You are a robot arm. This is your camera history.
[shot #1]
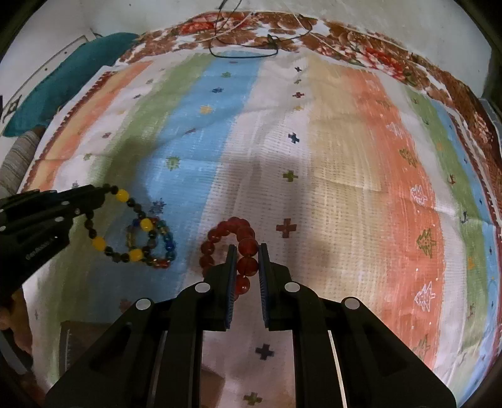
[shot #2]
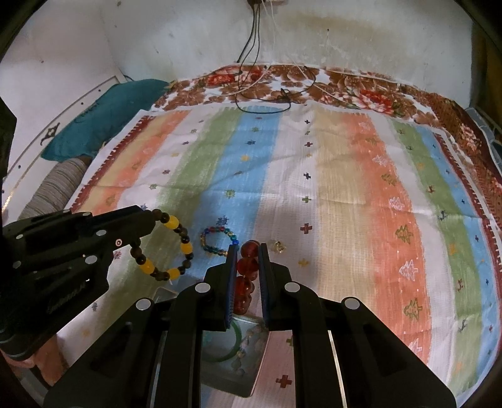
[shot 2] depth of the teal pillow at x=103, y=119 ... 571 millimeters
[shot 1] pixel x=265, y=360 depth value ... 124 millimeters
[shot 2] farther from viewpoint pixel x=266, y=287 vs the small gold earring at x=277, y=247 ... the small gold earring at x=277, y=247
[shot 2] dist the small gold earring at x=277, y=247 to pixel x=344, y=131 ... 385 millimeters
